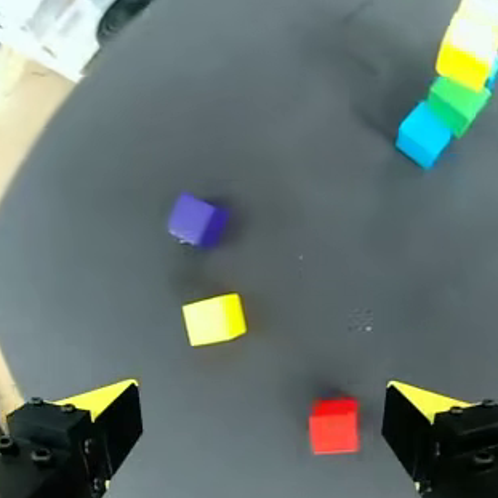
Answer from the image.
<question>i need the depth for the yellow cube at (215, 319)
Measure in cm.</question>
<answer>I'd estimate 22.9 centimeters.</answer>
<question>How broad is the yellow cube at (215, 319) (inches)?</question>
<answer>Looks like 1.7 inches.</answer>
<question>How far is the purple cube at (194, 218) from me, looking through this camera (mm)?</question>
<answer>That's 237 millimeters.</answer>
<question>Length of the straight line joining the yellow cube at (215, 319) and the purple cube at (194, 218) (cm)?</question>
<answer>About 7.3 centimeters, straight-line.</answer>
